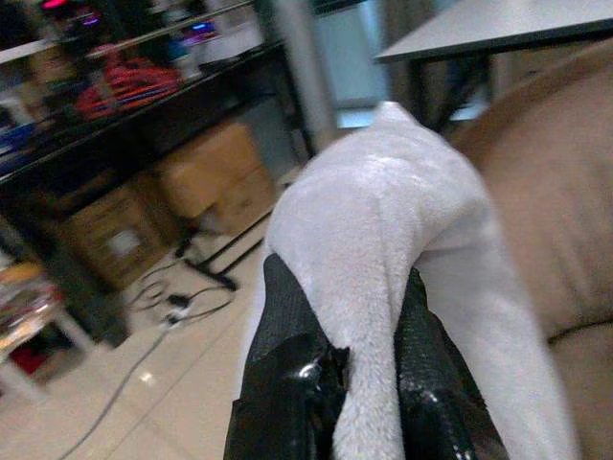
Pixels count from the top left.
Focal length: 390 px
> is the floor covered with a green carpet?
no, it's pale tiles
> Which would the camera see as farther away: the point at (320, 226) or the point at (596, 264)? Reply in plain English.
Checking the point at (320, 226) against the point at (596, 264), the farther from the camera turns out to be the point at (596, 264).
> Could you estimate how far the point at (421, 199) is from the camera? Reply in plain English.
The distance between the lens and the point at (421, 199) is 8.4 centimeters.
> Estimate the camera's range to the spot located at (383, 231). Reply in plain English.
The z-distance from the camera to the spot located at (383, 231) is 6.8 centimeters.
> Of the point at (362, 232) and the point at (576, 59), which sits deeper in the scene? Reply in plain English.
Of the point at (362, 232) and the point at (576, 59), the more distant from the viewpoint is the point at (576, 59).
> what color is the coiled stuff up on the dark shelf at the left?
red
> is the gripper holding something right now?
yes, it's gripping a piece of soft cloth.
